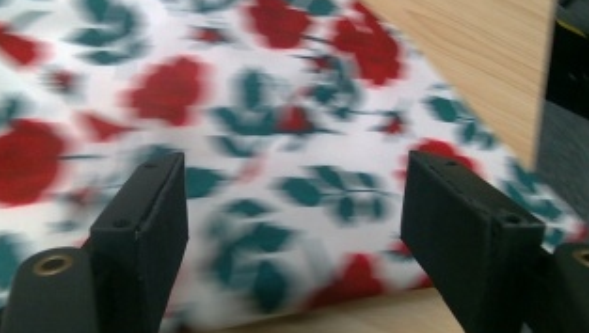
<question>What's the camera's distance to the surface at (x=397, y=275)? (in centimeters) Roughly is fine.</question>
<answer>15cm</answer>
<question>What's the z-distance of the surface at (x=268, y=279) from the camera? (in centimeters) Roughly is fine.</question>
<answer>14cm</answer>
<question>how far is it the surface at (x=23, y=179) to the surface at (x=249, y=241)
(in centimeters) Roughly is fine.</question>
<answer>8cm</answer>
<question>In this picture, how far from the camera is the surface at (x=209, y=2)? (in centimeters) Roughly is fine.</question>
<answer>19cm</answer>
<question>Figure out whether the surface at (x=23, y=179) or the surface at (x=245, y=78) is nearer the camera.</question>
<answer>the surface at (x=23, y=179)</answer>
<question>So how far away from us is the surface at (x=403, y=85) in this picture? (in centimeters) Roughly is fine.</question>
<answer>20cm</answer>
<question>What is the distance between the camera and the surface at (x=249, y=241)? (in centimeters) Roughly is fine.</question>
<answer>15cm</answer>
